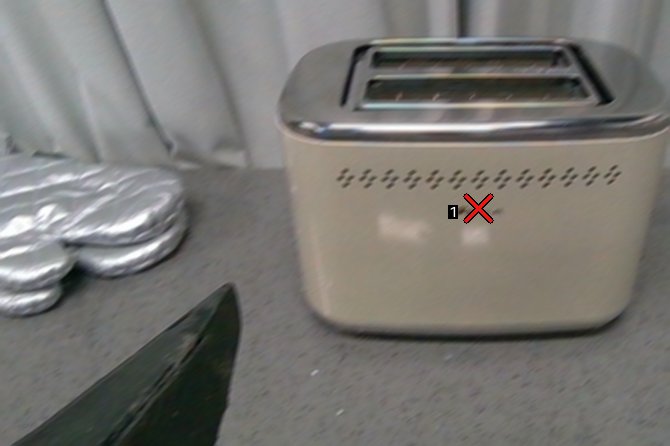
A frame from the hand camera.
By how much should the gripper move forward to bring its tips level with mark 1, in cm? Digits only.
22.4
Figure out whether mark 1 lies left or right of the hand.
right
